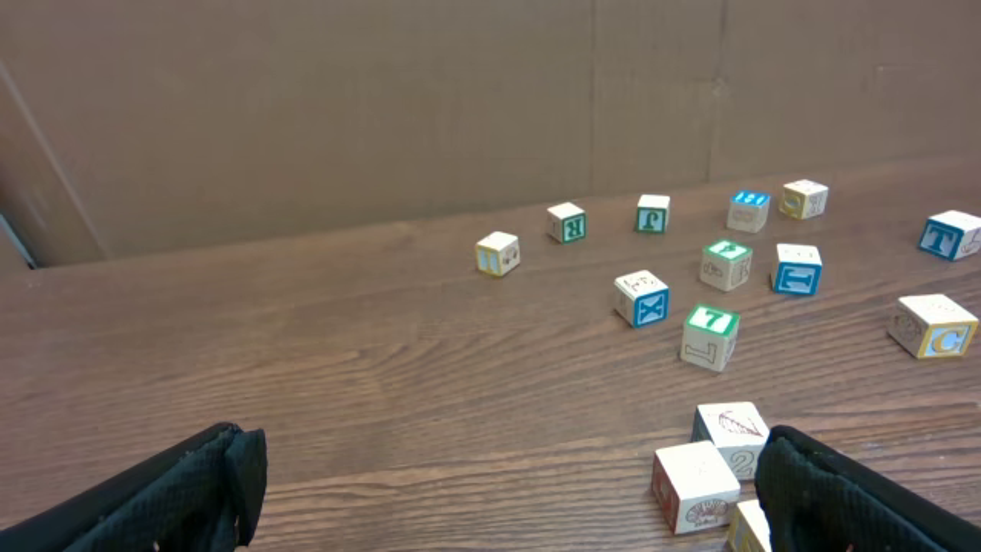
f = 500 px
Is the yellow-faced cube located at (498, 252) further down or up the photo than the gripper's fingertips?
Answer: Up.
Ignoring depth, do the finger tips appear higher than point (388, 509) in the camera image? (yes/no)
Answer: Yes.
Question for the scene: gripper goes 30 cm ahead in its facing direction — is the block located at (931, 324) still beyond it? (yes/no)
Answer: No.
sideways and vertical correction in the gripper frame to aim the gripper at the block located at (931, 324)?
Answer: Right 28.0 cm; down 9.3 cm.
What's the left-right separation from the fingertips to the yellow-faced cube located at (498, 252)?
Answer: Right 0.6 cm.
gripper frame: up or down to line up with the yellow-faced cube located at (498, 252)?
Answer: Down.
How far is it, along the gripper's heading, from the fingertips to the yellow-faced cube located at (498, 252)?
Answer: 35.4 cm.
